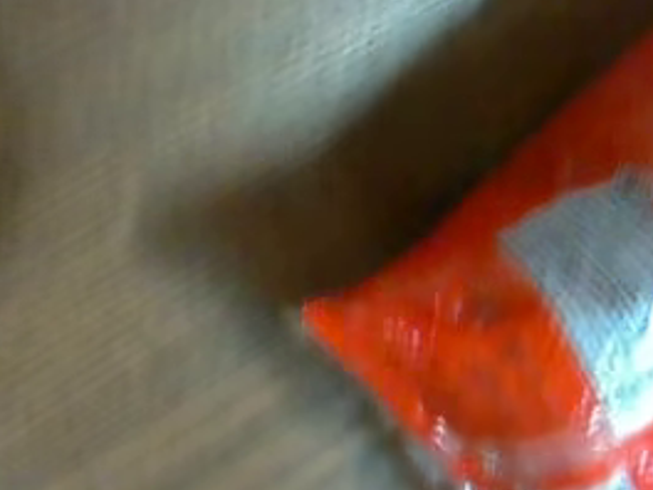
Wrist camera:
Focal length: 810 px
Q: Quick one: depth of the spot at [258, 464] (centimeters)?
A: ~15.6 cm
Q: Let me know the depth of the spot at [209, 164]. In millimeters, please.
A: ~130 mm
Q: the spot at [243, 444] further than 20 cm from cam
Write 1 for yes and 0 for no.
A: 0
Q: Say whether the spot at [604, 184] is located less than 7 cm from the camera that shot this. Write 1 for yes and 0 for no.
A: 0
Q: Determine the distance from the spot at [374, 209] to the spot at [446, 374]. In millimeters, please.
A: ~36 mm
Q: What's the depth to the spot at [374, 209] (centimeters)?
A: ~14.8 cm
